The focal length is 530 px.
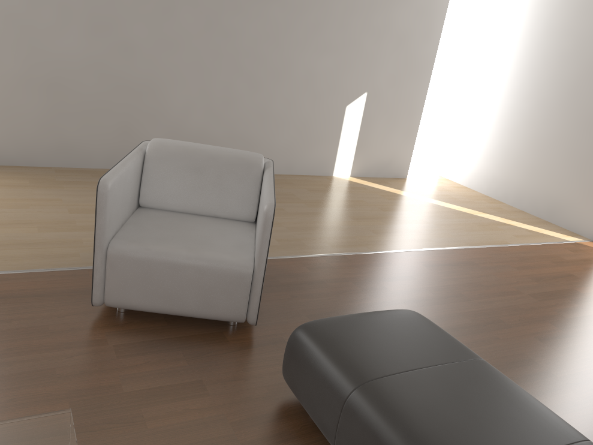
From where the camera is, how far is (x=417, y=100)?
6.01 m

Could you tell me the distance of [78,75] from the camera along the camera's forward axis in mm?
4301

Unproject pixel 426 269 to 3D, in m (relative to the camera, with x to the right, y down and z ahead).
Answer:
(0.90, 0.33, 3.68)

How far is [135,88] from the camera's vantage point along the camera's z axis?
4544 millimetres

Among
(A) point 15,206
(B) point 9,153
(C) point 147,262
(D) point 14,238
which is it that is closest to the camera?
(C) point 147,262

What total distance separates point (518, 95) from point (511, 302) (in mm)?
3249

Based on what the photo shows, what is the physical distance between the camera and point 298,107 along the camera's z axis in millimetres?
5344

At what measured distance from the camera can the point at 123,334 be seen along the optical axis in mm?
2339

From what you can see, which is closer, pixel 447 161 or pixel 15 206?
pixel 15 206

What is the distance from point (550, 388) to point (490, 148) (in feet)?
13.5

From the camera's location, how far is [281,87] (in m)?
5.18

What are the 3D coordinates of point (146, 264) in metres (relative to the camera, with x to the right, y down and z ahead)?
(-0.66, 0.19, 2.33)

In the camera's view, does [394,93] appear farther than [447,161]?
No

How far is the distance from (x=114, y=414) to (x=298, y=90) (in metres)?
4.00

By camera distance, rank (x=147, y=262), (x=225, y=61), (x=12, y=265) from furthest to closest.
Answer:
(x=225, y=61)
(x=12, y=265)
(x=147, y=262)

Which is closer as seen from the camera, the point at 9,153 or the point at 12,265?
the point at 12,265

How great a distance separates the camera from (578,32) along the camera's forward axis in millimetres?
5204

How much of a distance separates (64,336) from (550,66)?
17.3 feet

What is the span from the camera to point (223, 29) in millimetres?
4712

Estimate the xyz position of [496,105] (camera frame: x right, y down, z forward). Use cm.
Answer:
(228, -134, 607)

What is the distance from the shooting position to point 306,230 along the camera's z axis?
4022 millimetres

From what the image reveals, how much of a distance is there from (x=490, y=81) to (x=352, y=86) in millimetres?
1767

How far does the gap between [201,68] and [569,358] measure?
3.66 metres
